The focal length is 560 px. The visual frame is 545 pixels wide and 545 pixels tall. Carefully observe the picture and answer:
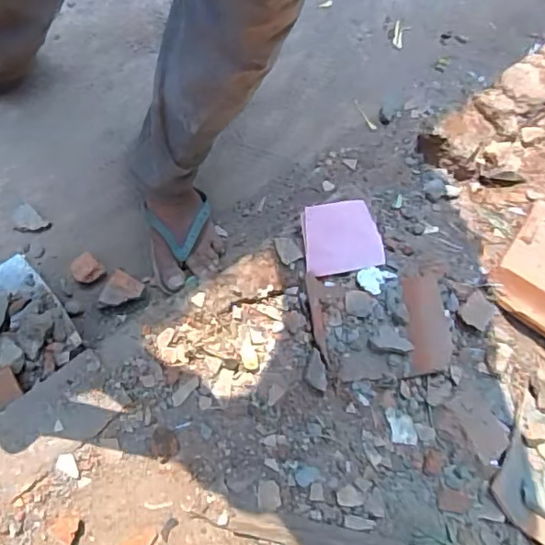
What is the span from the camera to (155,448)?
676mm

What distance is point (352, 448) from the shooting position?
2.466 ft

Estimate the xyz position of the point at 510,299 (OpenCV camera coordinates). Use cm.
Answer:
(32.6, 3.1, 87.2)

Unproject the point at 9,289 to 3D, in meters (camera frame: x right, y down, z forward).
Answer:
(-0.357, 0.022, 0.713)

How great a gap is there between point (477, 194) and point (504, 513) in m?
0.471

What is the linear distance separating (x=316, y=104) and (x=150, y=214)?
408mm

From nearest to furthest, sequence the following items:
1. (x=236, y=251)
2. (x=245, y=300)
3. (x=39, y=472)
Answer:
1. (x=39, y=472)
2. (x=245, y=300)
3. (x=236, y=251)

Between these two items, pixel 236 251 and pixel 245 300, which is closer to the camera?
pixel 245 300

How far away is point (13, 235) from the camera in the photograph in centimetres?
81.3

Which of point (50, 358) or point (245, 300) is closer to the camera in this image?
point (50, 358)

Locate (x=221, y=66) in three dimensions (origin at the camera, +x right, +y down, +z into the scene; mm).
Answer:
(-60, -231, 605)

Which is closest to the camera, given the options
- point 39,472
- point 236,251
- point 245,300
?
point 39,472

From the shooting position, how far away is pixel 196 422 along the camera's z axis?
715 millimetres

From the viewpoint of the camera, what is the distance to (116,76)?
3.143ft

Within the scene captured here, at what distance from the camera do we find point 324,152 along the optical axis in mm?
1044

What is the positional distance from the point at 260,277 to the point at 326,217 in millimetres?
141

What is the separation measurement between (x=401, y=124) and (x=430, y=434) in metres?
0.573

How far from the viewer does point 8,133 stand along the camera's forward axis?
85.9cm

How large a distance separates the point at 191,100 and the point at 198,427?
16.24 inches

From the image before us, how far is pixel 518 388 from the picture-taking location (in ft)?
2.759

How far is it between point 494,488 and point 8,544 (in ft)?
1.912

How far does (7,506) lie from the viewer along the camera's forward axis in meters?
0.612
